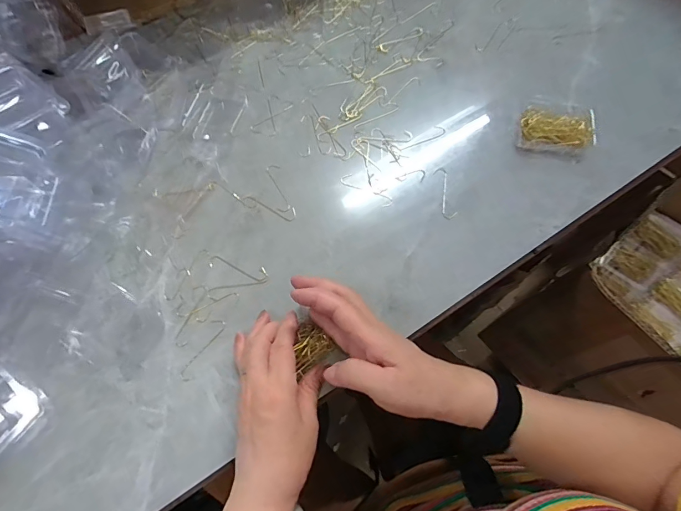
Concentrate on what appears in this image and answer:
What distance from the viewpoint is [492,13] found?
0.55 m

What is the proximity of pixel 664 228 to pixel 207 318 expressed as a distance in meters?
0.76

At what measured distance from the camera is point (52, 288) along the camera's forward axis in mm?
399

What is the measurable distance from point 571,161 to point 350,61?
29.5 cm

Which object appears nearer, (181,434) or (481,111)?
(181,434)

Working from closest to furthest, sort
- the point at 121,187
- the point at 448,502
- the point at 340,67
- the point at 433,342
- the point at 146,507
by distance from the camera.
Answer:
1. the point at 146,507
2. the point at 448,502
3. the point at 121,187
4. the point at 340,67
5. the point at 433,342

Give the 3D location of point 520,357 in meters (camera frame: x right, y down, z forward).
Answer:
(0.358, 0.204, 0.798)

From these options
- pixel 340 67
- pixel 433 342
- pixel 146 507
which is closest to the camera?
pixel 146 507

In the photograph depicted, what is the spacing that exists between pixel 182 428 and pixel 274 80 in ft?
1.39

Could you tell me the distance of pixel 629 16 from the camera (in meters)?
0.53

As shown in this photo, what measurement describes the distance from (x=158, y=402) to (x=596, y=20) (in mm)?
712

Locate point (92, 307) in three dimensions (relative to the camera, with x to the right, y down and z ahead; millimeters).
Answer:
(-258, 54, 393)

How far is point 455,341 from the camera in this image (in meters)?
1.16

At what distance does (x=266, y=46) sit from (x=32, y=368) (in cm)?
47.5

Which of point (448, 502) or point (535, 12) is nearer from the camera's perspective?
point (448, 502)

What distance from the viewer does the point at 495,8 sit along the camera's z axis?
554 mm

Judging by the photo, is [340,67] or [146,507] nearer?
[146,507]

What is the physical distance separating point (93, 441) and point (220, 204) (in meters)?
0.26

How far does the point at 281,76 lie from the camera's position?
0.51 meters

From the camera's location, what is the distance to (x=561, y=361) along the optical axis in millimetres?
682

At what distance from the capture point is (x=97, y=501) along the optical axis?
0.33m

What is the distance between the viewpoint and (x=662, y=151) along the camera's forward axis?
0.46 m

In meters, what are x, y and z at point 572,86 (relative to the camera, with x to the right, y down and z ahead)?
(0.287, -0.211, 0.500)
